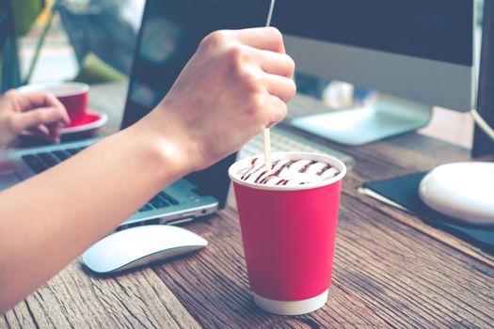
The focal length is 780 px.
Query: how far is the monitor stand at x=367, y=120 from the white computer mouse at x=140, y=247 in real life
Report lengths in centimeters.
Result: 45.0 centimeters
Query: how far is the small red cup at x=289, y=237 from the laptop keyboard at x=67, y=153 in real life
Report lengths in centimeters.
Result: 40.2 centimeters
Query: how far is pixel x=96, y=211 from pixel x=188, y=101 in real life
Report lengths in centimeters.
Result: 9.7 centimeters
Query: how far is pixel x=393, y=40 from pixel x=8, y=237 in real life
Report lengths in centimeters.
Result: 48.0 centimeters
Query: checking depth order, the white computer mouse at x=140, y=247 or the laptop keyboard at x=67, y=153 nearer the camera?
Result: The white computer mouse
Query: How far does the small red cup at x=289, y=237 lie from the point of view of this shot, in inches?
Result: 21.5 inches
